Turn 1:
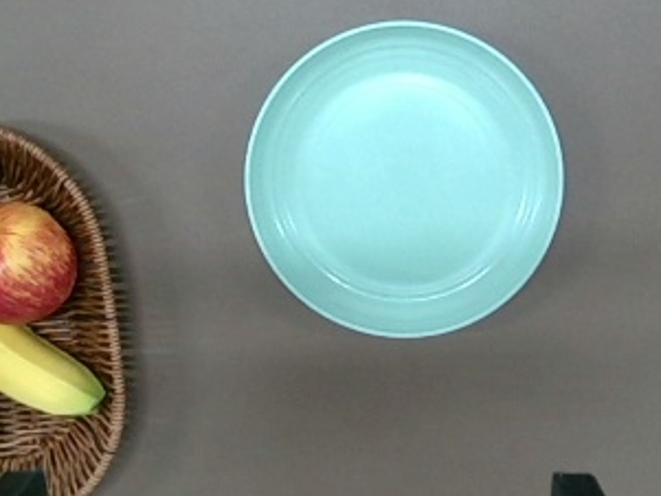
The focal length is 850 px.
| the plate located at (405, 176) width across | 19.7 cm |
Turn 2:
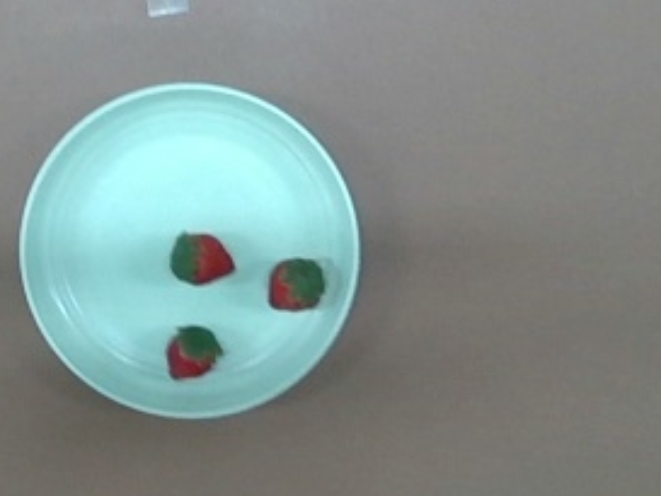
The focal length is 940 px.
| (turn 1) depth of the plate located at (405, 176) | 54.6 cm |
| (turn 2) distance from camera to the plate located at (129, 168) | 56.0 cm |
